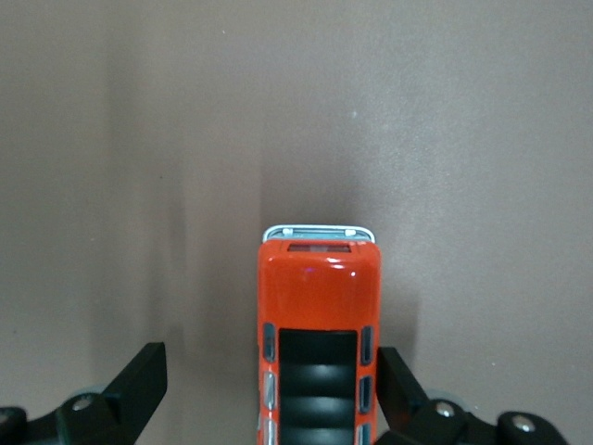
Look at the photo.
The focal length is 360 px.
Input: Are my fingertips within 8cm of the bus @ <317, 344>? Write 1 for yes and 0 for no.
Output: 1
